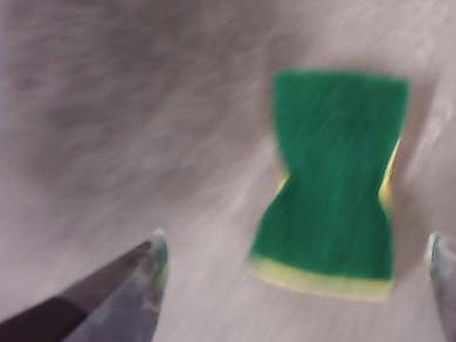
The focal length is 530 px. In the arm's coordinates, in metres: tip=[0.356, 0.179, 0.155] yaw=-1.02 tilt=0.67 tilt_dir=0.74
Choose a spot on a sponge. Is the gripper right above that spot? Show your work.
Sponge: pixel (323, 241)
Going straight down, the gripper lands at: (333, 273)
Gap right in the image ≈ -0.004 m
Gap up in the image ≈ 0.014 m
Image right, in the arm's axes = (cos(yaw), sin(yaw)) = (cos(-1.02), sin(-1.02)) = (0.523, -0.852)
Image up, in the arm's axes = (-sin(yaw), cos(yaw)) = (0.852, 0.523)
Move = gap right × image right + gap up × image up = -0.004 × (0.523, -0.852) + 0.014 × (0.852, 0.523) = (0.010, 0.011) m
Goal = tip + move = (0.356, 0.179) + (0.010, 0.011) = (0.366, 0.190) m
Distance to move = √(0.010² + 0.011²) = 0.015 m
Lined up (within 0.02 m)? 0.015 < 0.02, so yes
